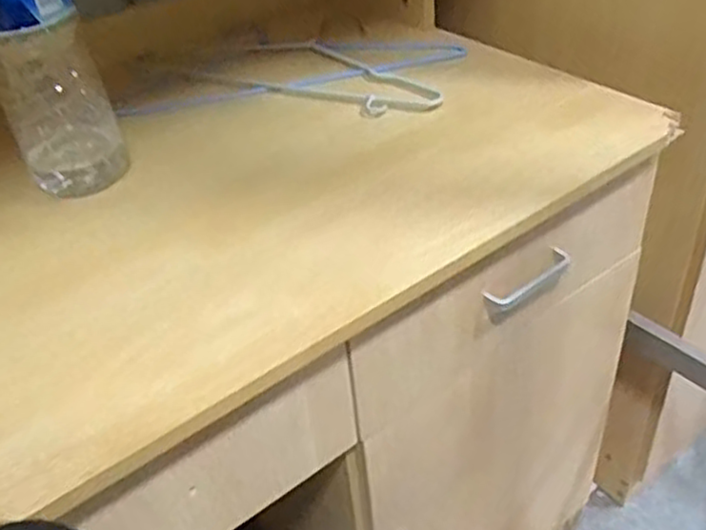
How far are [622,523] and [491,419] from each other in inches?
22.23

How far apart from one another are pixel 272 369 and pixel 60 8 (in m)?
0.344

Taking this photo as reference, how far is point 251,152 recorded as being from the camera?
710 millimetres

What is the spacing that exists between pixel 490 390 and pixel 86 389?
1.329ft

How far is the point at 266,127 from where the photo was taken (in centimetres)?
74.7

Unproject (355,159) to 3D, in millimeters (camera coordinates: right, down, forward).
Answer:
(3, -100, 687)

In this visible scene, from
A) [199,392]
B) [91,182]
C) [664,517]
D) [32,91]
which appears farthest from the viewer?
[664,517]

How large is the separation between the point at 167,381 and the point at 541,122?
1.423 ft

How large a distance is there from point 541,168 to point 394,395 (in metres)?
0.240

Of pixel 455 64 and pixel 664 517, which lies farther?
pixel 664 517

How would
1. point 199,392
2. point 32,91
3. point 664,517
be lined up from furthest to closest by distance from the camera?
point 664,517 > point 32,91 > point 199,392

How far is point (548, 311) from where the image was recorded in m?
0.740

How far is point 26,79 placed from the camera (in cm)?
60.0

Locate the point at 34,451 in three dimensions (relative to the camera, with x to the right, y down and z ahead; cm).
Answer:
(-19.3, 11.3, 44.0)

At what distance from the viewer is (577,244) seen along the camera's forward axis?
715 millimetres

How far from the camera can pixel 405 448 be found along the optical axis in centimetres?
69.5

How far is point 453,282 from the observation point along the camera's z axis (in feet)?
1.958

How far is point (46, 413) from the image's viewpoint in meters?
0.469

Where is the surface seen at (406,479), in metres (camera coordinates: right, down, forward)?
(0.053, 0.215, 0.725)

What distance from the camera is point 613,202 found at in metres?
0.721

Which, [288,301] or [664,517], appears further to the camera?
[664,517]

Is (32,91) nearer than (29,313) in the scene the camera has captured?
No

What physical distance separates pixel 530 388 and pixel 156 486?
431mm
